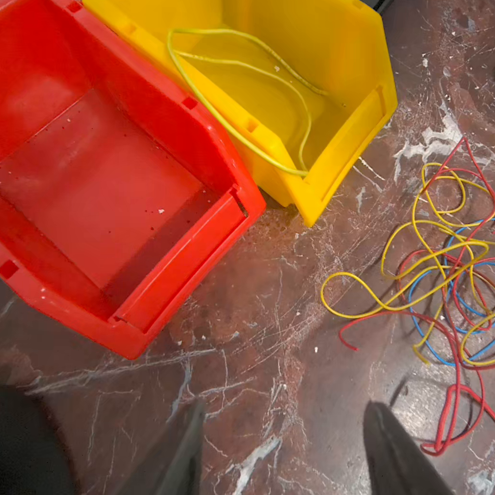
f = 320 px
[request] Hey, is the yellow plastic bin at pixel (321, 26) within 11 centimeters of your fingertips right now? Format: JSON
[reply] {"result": false}
